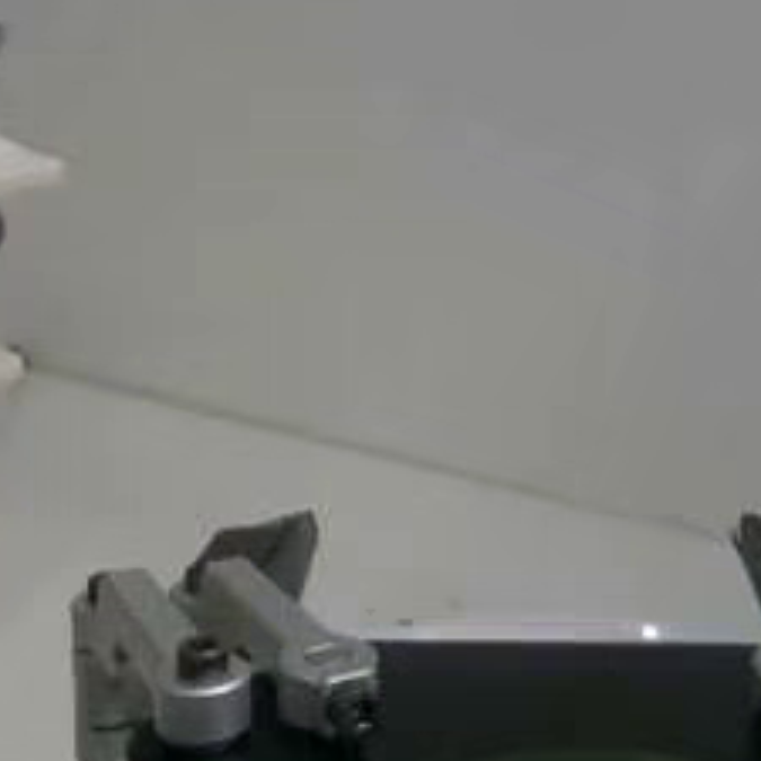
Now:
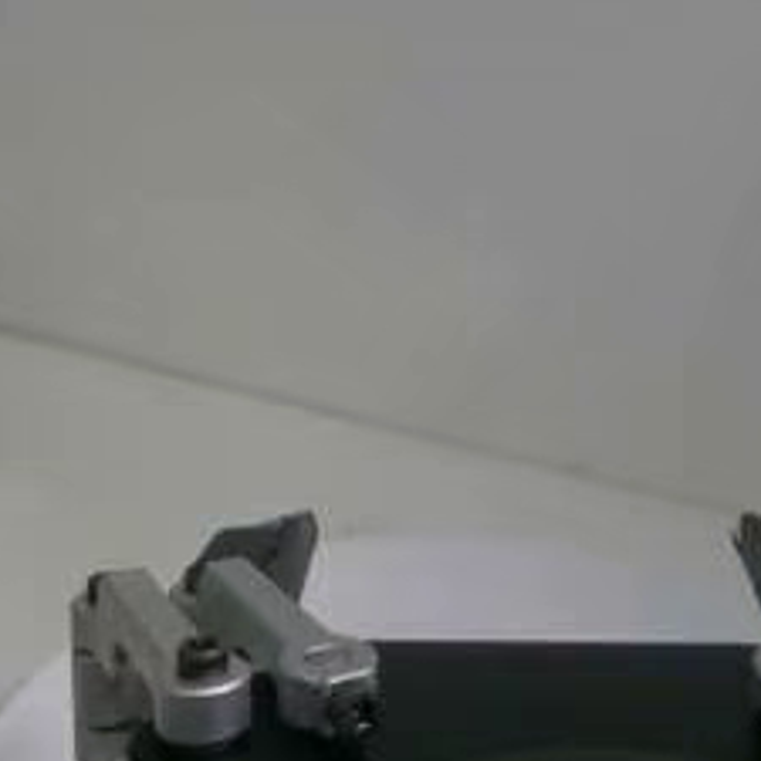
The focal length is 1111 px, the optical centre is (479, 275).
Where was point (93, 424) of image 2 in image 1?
[192, 483]
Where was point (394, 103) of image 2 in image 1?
[489, 147]
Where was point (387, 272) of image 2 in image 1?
[485, 320]
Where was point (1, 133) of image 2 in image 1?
[92, 187]
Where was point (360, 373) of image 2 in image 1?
[458, 423]
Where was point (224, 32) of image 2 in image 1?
[314, 80]
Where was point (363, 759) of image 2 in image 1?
on the gripper
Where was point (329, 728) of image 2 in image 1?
on the gripper
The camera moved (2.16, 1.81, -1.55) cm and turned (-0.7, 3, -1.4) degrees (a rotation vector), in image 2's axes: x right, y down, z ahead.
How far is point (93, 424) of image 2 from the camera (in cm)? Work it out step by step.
In image 1: (192, 483)
Lens distortion: small
With the camera's turn undone = (192, 483) rotated by (0.7, -3, 1.4) degrees = (125, 464)
Shift in y = 464 − 424 = 40 px
Pixels from centre = 464 − 275 = 189 px
Depth = (focal length × move down − pixels from centre × move ahead) / shift = (1111 × 1.81 − 189 × (-1.55)) / 40 = (2010.91 − (-292.95)) / 40 = 2303.86 / 40 = 57.6 cm
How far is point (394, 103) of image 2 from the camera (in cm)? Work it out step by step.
In image 1: (489, 147)
Lens distortion: small
With the camera's turn undone = (489, 147) rotated by (0.7, -3, 1.4) degrees = (434, 133)
Shift in x = 434 − 394 = 40 px
Pixels from centre = 434 − 479 = -45 px
Depth = (focal length × move right − pixels from centre × move ahead) / shift = (1111 × 2.16 − (-45) × (-1.55)) / 40 = (2399.76 − 69.75) / 40 = 2330.01 / 40 = 58.3 cm
